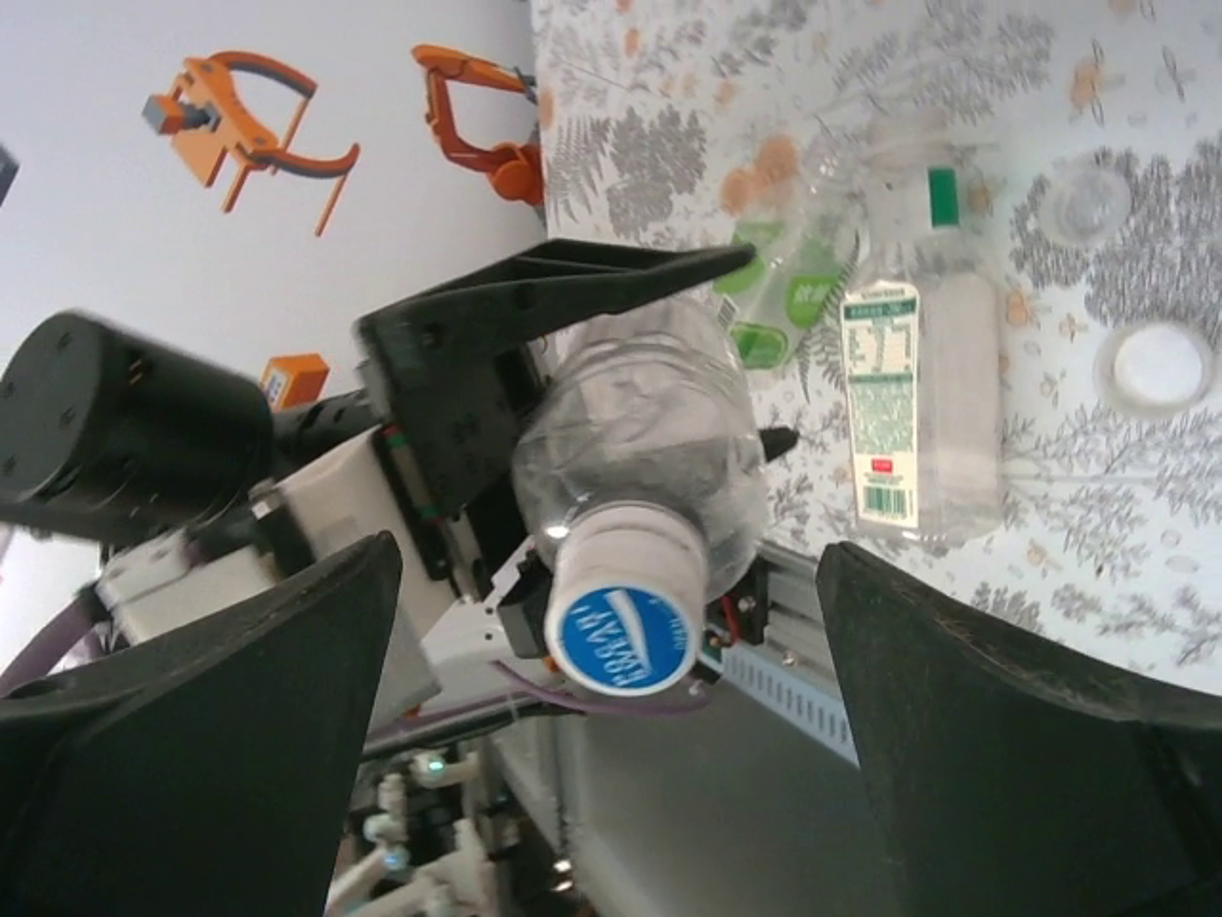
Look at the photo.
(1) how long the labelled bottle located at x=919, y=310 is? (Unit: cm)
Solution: 22.0cm
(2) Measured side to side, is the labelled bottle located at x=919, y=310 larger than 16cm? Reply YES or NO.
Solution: NO
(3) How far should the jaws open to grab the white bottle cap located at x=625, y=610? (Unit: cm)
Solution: 2.9cm
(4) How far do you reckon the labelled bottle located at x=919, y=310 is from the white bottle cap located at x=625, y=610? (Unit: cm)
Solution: 26.5cm
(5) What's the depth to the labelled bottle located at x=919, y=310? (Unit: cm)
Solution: 34.2cm
